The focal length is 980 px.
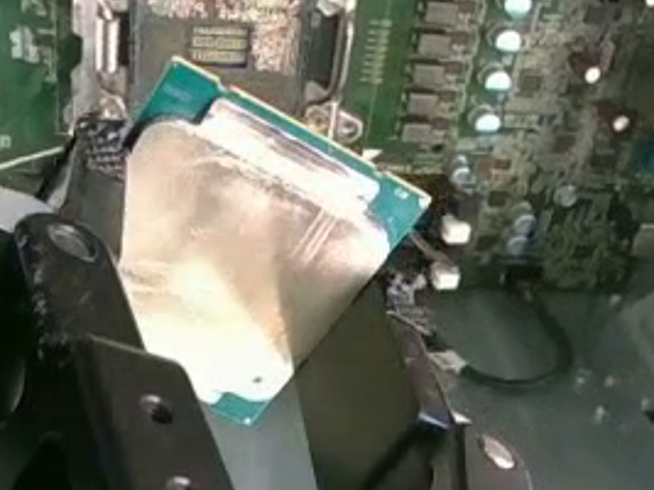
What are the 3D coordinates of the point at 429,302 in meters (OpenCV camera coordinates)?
(0.038, 0.022, 0.377)

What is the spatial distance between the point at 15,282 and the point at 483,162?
10.64 inches

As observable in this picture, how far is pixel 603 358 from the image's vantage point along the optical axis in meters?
0.343

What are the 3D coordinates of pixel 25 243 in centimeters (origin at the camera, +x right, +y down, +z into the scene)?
(-3.4, 0.0, 10.6)

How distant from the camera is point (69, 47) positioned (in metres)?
0.317

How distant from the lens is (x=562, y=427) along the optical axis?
1.074 feet

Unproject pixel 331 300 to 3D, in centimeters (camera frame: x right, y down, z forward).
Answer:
(0.0, 0.9, 15.3)

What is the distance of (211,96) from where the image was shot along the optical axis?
0.137 meters

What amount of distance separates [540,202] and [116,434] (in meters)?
0.307

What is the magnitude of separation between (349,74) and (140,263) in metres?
0.200

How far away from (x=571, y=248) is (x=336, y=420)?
0.257 meters

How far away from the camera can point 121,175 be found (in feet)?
0.430

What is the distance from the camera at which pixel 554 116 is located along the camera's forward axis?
35.2 cm

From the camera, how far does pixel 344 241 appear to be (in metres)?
0.148

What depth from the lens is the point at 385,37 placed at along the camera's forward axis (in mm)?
328

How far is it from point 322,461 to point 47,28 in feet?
0.720

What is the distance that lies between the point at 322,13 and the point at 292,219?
188 millimetres

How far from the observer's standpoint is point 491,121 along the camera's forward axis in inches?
13.42
